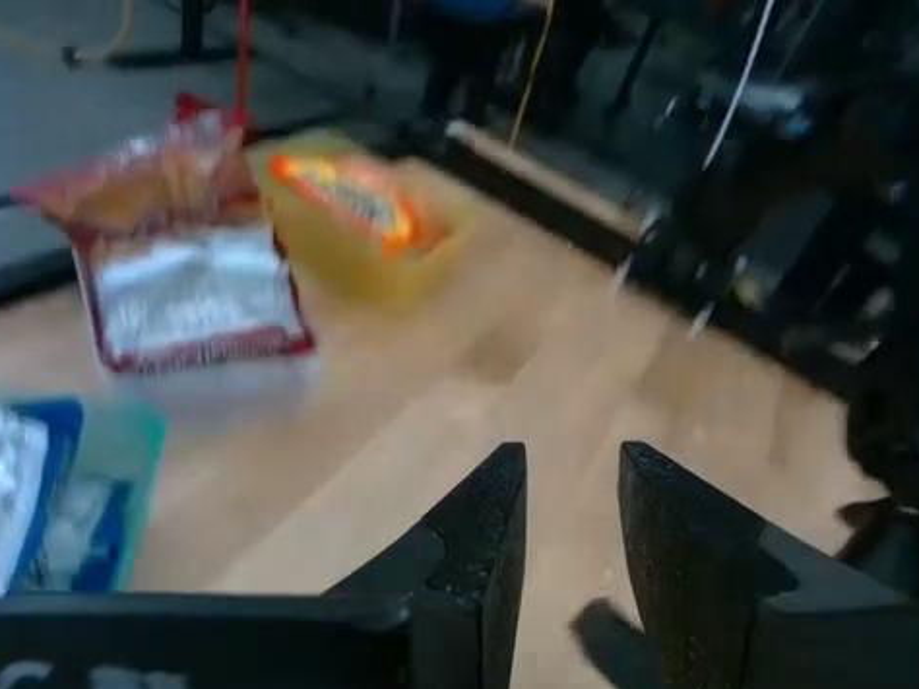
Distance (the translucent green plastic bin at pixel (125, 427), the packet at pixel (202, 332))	71 millimetres
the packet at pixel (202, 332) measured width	121 millimetres
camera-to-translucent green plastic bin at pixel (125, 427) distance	329 millimetres
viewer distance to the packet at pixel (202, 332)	373 millimetres
